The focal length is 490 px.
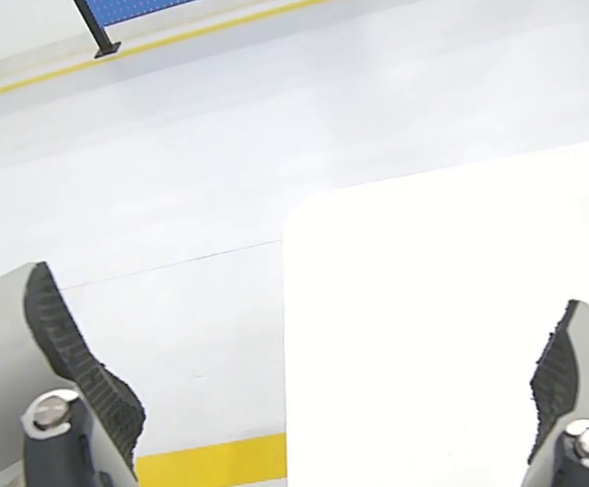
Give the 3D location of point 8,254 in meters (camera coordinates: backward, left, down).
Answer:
(-1.728, 1.011, 0.039)

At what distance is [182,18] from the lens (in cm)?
275.2

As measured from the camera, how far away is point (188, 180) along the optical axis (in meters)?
1.75

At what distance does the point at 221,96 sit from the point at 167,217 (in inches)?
28.00

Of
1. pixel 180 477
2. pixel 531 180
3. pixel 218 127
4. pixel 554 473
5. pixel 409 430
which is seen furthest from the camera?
pixel 218 127

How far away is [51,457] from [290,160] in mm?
1650

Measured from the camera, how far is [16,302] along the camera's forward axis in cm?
10.2

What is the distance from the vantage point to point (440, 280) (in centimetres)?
40.3

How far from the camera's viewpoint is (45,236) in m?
1.75

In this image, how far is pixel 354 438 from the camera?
327 millimetres

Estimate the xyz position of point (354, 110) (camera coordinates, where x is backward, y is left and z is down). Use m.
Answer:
(-1.801, -0.220, -0.482)

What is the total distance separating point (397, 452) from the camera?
314 mm

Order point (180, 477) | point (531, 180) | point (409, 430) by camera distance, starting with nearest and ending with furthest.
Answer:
point (409, 430) → point (531, 180) → point (180, 477)

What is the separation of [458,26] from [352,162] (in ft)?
3.07

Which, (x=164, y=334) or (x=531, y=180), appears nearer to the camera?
(x=531, y=180)

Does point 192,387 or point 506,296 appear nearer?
point 506,296

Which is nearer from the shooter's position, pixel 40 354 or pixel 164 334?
pixel 40 354

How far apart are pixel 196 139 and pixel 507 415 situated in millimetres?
1782

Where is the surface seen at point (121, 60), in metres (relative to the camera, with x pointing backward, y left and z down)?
(-2.637, 0.909, -0.963)

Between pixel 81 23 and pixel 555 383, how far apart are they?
10.383 feet

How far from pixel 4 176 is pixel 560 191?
2243mm

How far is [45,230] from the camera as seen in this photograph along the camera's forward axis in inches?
69.43

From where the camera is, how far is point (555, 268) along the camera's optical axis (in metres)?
0.39
